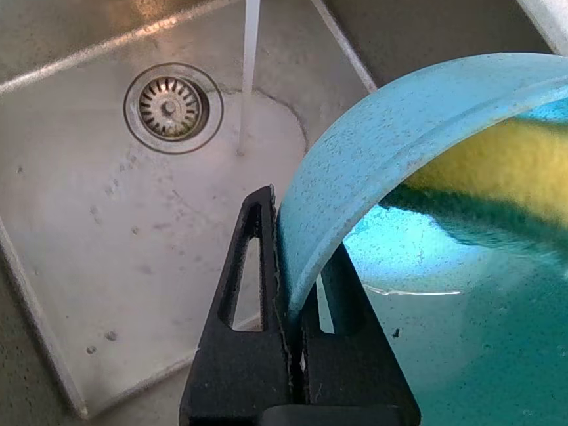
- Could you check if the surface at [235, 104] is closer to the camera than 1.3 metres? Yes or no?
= yes
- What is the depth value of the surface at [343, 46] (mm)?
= 545
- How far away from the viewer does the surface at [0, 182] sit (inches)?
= 17.6
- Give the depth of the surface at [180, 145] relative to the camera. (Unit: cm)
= 49.6
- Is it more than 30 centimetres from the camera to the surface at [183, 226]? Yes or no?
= yes
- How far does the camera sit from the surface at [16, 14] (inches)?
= 15.9
